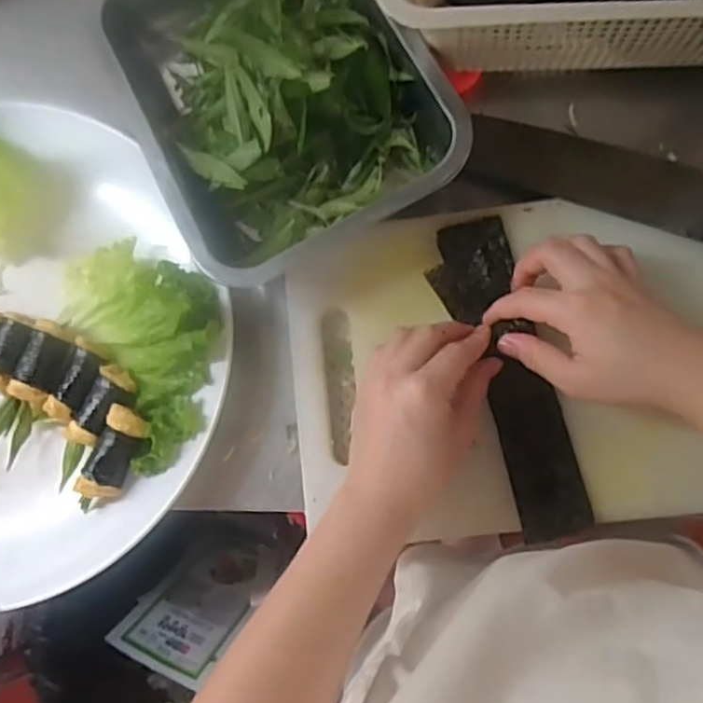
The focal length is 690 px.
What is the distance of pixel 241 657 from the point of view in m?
0.35

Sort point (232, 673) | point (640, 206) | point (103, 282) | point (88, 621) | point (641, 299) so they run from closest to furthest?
point (232, 673) < point (641, 299) < point (640, 206) < point (103, 282) < point (88, 621)

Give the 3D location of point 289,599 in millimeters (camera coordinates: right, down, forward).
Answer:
(-33, 135, 363)

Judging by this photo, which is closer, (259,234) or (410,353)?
(410,353)

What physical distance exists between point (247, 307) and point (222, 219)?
0.203 ft

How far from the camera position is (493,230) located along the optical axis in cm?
45.7

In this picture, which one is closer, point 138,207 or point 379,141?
point 379,141

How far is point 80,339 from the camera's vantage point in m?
0.48

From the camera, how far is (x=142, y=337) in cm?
48.3

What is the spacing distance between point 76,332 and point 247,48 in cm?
21.9

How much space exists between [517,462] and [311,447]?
0.446 ft

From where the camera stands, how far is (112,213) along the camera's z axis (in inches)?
20.86

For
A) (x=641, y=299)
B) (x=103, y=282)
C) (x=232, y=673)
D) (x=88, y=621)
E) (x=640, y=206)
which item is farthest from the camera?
(x=88, y=621)

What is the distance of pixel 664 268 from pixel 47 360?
0.41 m

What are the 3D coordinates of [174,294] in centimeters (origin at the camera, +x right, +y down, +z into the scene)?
(-11.0, -3.5, 44.3)

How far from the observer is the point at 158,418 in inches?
18.34

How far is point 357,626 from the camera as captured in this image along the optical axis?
1.182ft

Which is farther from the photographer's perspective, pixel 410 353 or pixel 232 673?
pixel 410 353

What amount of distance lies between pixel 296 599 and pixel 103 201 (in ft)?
1.08

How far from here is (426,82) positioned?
43.8 cm

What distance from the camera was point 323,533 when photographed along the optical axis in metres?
0.38

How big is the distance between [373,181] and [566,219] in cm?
13.1

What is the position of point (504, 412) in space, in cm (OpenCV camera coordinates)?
(10.0, 4.1, 43.9)
